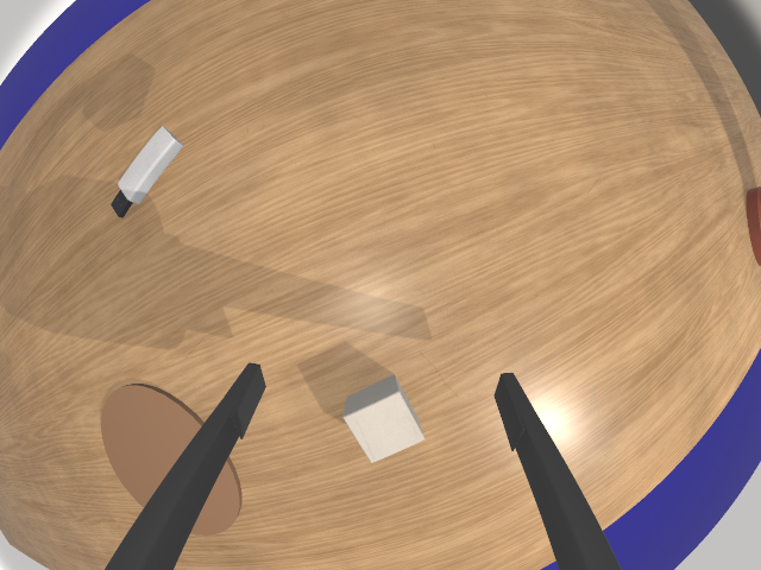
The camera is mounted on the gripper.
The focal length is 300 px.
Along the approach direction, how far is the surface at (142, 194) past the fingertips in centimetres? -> About 4.9 centimetres.
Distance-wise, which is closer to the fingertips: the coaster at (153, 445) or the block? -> The block.
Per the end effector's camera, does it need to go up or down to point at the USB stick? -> Up.
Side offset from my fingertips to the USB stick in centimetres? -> Left 12.2 centimetres.
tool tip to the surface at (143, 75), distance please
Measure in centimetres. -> About 24.1 centimetres.
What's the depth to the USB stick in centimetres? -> About 11.6 centimetres.
